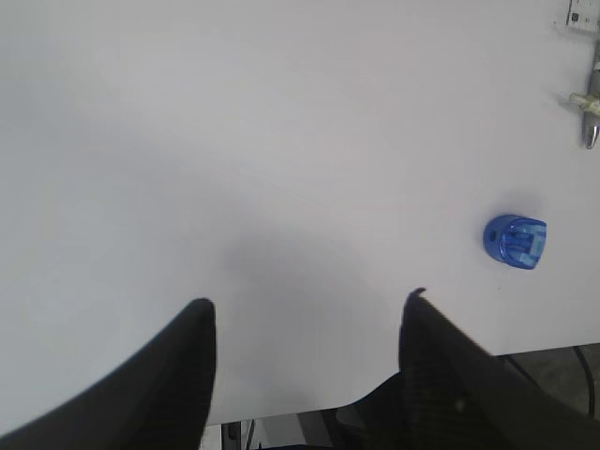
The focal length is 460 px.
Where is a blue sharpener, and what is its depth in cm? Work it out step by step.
Position in the image: (515, 240)
Endpoints: (507, 264), (520, 214)
Apparent span = sqrt((520 - 507)^2 + (264 - 214)^2) = 52 px
Actual span: about 3.6 cm
Distance from the camera = focal length * actual span / apparent span = 460 * 3.6 / 52 = 31.8 cm
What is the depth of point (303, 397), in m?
0.322
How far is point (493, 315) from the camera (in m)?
0.343
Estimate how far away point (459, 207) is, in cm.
32.6
